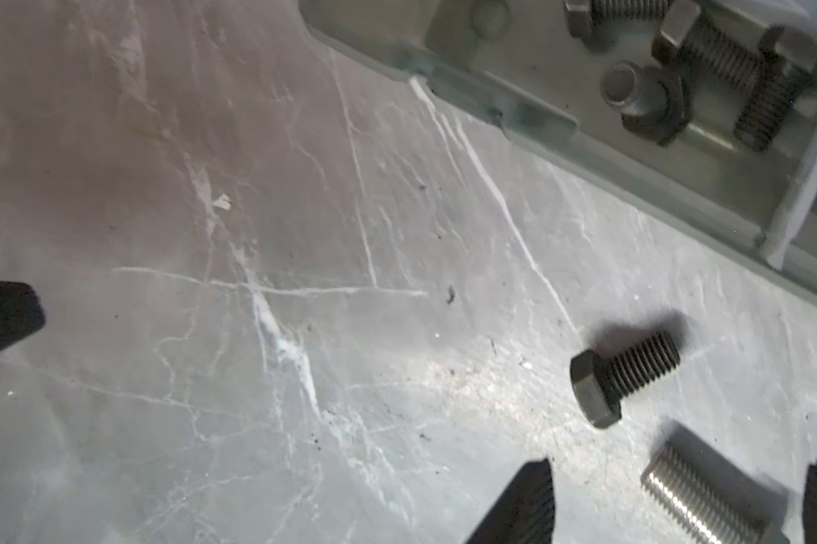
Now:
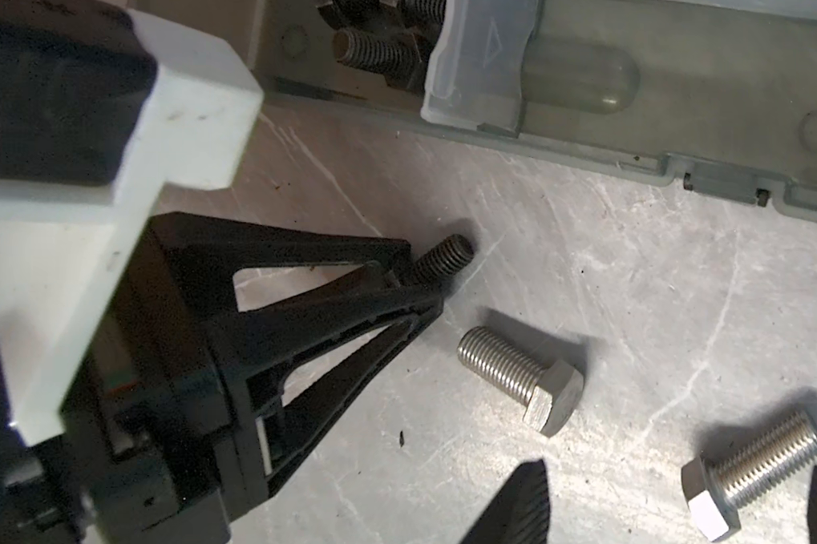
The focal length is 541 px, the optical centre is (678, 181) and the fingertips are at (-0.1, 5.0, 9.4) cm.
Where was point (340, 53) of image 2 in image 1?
[616, 95]
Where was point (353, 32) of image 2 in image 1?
[632, 66]
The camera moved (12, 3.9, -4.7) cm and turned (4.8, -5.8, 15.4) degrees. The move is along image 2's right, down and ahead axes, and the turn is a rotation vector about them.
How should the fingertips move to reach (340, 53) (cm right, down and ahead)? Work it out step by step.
Match in image 1: (616, 95)
Lens distortion: small
With the camera's turn undone = (616, 95) rotated by (-4.8, 5.8, -15.4) degrees = (656, 153)
Shift in x = 656 - 340 = 316 px
Pixels from centre = 656 - 678 = -22 px
Depth = (focal length · move right - pixels from centre · move ahead) / shift = (541 · 12 - (-22) · (-4.7)) / 316 = (6492 - 103.4) / 316 = 6388.6 / 316 = 20.2 cm
Right of the camera ≈ -12.6 cm
Down from the camera ≈ -4.5 cm
From the fingertips = (right, down, depth) - fingertips = (-12.6, -4.5, 20.2) - (-0.1, 5.0, 9.4) = (-12.5, -9.5, 10.8) cm
If I closed now, would that point be between the fingertips? no
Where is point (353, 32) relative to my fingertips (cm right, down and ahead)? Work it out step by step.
Match in image 1: (632, 66)
Lens distortion: small
With the camera's turn undone = (632, 66) rotated by (-4.8, 5.8, -15.4) degrees = (664, 121)
Shift in x = 664 - 353 = 311 px
Pixels from centre = 664 - 678 = -14 px
Depth = (focal length · move right - pixels from centre · move ahead) / shift = (541 · 12 - (-14) · (-4.7)) / 311 = (6492 - 65.8) / 311 = 6426.2 / 311 = 20.7 cm
Right of the camera ≈ -12.5 cm
Down from the camera ≈ -5.3 cm
From the fingertips = (right, down, depth) - fingertips = (-12.5, -5.3, 20.7) - (-0.1, 5.0, 9.4) = (-12.4, -10.3, 11.3) cm
If I closed now, would that point be between the fingertips? no
